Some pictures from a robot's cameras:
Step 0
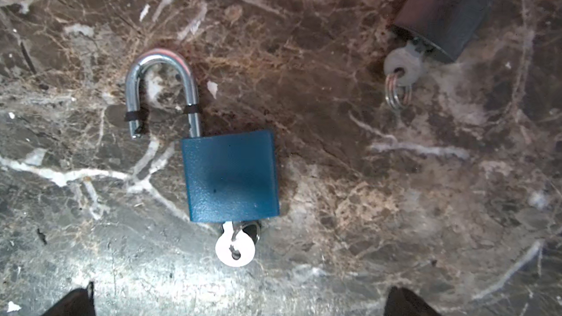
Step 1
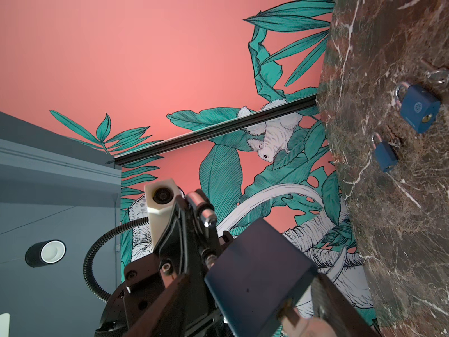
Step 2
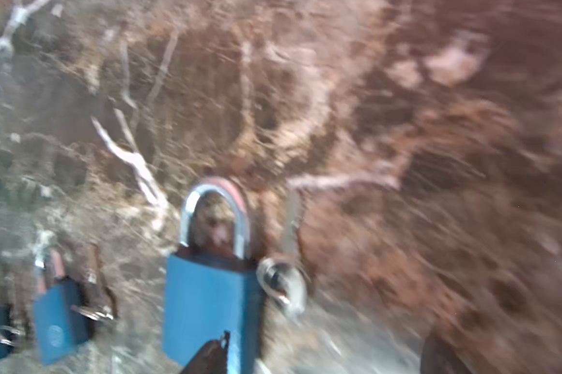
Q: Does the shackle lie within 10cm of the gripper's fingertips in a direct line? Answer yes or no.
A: Yes
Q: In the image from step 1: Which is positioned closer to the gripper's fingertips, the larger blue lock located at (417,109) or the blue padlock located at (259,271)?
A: The blue padlock
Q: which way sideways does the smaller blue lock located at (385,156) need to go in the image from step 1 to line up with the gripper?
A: Left
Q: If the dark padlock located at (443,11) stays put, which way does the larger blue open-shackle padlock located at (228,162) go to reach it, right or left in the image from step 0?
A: Right
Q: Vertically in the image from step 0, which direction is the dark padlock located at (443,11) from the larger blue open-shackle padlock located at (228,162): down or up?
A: Up
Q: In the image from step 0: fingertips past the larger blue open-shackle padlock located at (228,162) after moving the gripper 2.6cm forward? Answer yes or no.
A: No
